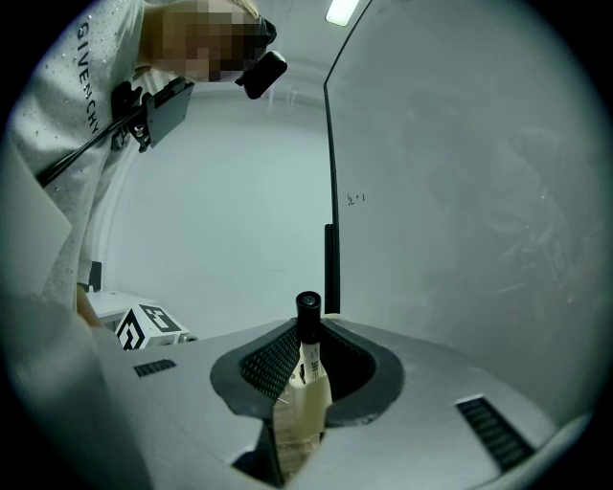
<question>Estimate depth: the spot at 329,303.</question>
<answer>about 25.8 cm</answer>
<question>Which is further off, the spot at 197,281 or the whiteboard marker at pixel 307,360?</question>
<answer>the spot at 197,281</answer>
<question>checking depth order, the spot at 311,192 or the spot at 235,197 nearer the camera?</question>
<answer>the spot at 235,197</answer>
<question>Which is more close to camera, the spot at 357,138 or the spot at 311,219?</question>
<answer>the spot at 357,138</answer>
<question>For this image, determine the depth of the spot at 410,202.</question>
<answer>about 12.5 cm</answer>
